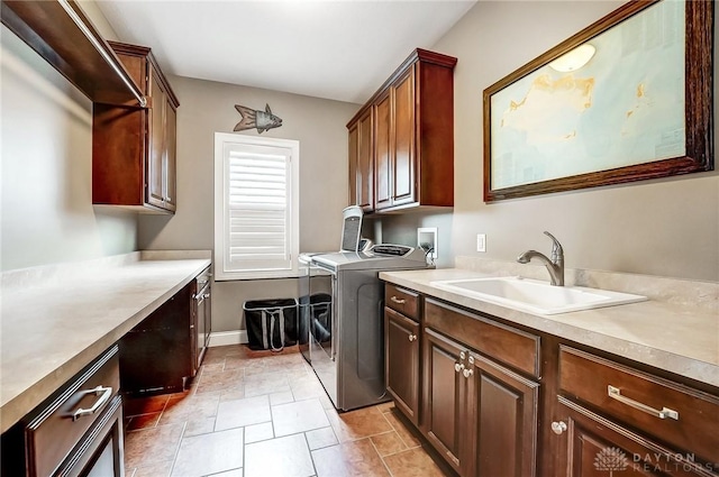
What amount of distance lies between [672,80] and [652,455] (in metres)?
1.23

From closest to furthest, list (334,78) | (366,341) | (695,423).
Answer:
1. (695,423)
2. (366,341)
3. (334,78)

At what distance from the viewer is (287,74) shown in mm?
3020

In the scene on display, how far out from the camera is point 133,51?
2.16m

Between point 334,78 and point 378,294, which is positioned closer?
point 378,294

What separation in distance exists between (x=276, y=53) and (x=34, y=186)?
197cm

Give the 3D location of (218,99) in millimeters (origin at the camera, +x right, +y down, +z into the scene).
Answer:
(-1450, -1433, 3174)

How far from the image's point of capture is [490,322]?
1.18m

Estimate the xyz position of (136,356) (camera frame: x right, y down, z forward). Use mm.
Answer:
(-1601, 847, 2215)

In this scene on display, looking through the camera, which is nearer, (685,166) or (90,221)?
(685,166)

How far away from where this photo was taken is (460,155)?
87.4 inches

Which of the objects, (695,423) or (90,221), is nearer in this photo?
(695,423)

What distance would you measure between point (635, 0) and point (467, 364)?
160 cm

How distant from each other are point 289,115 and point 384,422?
10.1 ft

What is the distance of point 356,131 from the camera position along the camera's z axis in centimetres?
333

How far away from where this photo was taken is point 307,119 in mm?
3479

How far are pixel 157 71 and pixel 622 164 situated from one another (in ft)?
9.91

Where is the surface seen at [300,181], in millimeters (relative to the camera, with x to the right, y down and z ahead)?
(-660, -641, 3451)

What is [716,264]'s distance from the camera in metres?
1.02

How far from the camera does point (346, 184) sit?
3.63 metres

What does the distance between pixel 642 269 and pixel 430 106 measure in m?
1.57

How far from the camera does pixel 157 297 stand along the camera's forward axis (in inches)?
50.3

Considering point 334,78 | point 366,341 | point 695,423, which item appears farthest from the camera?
point 334,78
